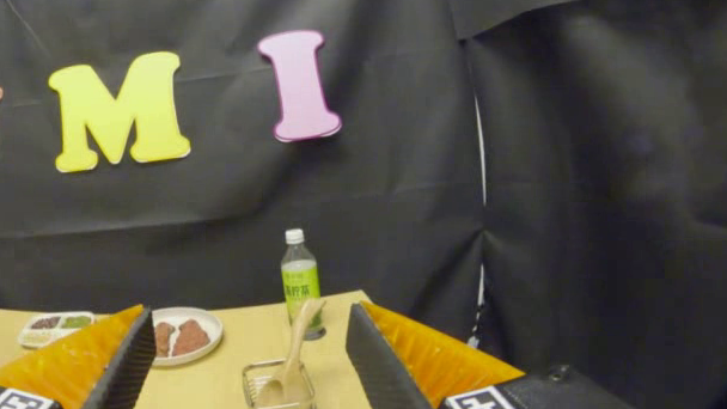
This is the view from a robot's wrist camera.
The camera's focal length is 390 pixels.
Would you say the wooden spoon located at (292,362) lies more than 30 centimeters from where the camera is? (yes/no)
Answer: Yes.
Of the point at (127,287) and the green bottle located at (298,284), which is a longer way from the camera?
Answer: The point at (127,287), it's more distant.
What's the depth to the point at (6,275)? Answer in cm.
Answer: Roughly 65.6 centimeters.
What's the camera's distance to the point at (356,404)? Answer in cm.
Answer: Somewhere near 45.9 centimeters.
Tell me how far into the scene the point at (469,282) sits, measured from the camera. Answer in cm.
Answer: Looks like 109.6 centimeters.
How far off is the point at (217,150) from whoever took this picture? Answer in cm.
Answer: 86.6 centimeters, roughly.
